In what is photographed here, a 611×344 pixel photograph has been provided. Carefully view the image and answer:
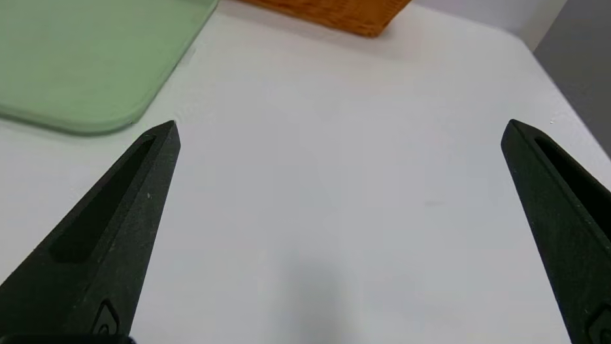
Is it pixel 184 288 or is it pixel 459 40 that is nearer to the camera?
pixel 184 288

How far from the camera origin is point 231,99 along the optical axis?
1.040ft

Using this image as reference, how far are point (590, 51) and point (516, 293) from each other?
0.613 metres

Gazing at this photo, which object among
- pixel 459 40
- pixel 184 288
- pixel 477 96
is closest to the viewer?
pixel 184 288

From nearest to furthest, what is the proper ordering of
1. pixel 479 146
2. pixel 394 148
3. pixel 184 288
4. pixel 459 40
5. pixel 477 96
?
pixel 184 288, pixel 394 148, pixel 479 146, pixel 477 96, pixel 459 40

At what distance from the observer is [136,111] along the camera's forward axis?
0.271 meters

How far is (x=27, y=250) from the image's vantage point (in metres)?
0.194

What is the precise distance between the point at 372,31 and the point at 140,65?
0.252 m

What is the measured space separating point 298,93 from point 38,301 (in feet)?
0.967

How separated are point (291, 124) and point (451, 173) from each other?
12.6 cm

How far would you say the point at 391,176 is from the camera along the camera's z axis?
0.298 m

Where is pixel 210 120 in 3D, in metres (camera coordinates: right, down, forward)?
(-0.066, -0.036, 0.293)

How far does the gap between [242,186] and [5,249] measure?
12.0 centimetres

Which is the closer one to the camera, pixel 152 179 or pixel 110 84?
pixel 152 179

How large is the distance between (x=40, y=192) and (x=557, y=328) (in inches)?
11.31

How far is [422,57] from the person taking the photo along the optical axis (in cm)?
45.9

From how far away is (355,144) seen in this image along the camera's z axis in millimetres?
315

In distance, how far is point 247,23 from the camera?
415 mm

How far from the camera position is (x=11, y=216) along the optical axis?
20.3 cm

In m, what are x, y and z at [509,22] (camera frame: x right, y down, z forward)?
(0.296, -0.217, 0.605)

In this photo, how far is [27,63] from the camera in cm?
28.3

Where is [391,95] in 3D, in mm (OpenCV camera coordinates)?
(78, -70, 381)

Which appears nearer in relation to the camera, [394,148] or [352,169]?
[352,169]
